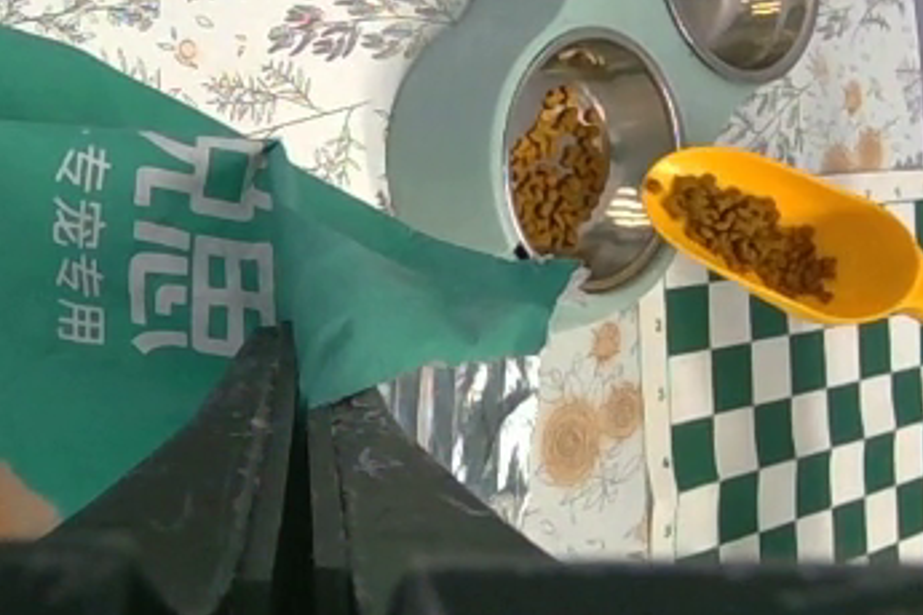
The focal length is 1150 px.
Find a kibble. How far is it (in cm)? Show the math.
Position in the image: (731, 220)
Opposite edges: (647, 185), (833, 273)
Span in pixels = sqrt((833 - 647)**2 + (273 - 185)**2) = 206 px
Actual span ~ 9.1 cm
Depth = focal length * actual span / span in pixels = 1150 * 9.1 / 206 = 50.8 cm
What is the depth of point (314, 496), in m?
0.090
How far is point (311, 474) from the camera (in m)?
0.096
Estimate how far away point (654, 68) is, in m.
0.546
